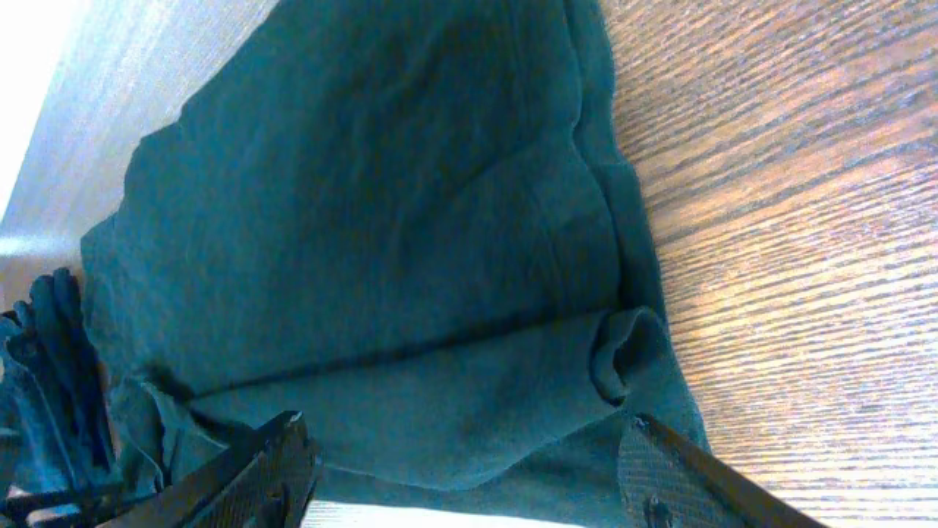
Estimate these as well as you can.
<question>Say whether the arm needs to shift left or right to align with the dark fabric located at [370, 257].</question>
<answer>Left</answer>
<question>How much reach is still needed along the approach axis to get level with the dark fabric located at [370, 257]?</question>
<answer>128 mm</answer>
